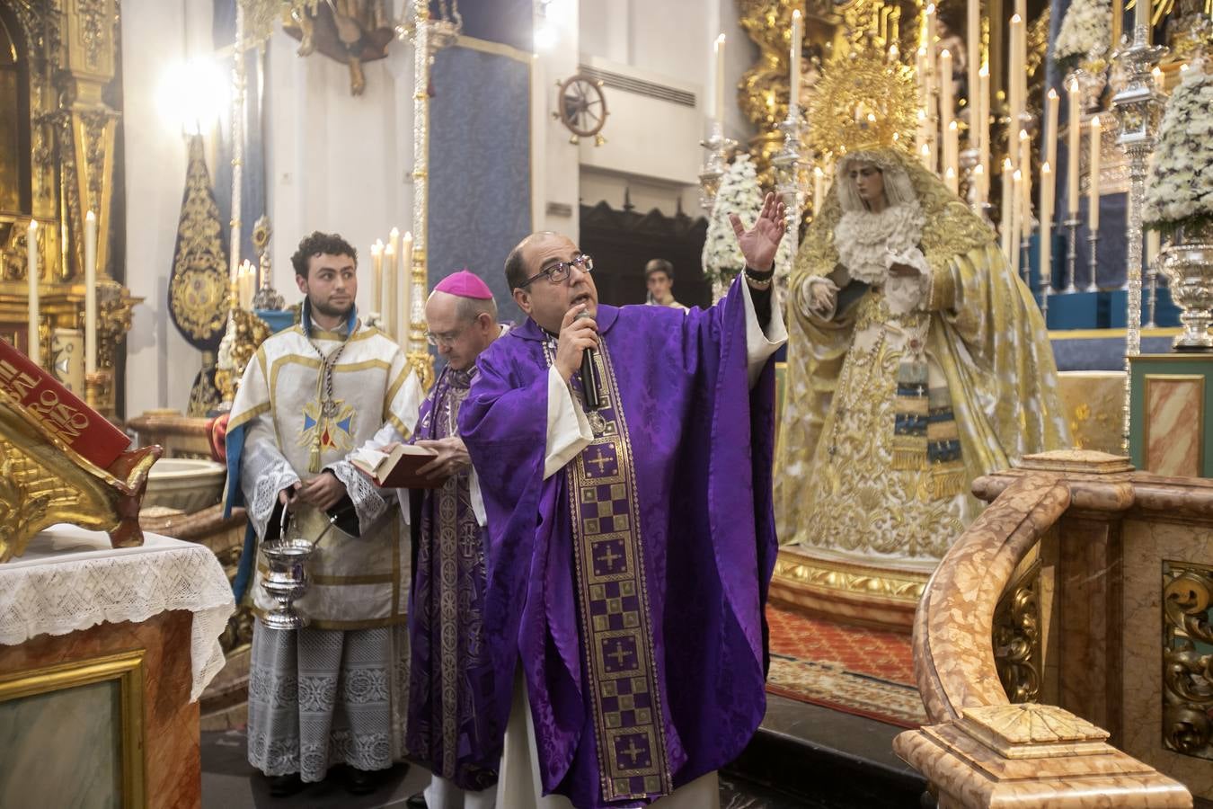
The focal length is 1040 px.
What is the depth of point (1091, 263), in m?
6.568
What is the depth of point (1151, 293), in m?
5.664
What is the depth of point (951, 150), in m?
5.676
